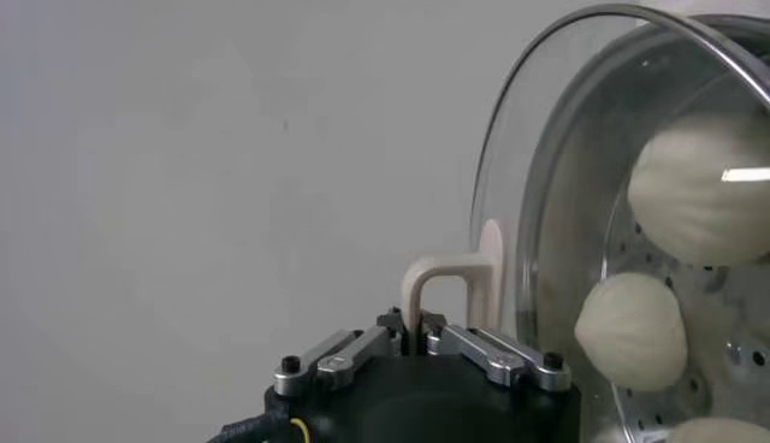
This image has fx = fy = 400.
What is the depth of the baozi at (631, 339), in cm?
25.0
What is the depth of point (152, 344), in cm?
50.9
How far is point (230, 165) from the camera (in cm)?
49.1
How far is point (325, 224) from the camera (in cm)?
49.7
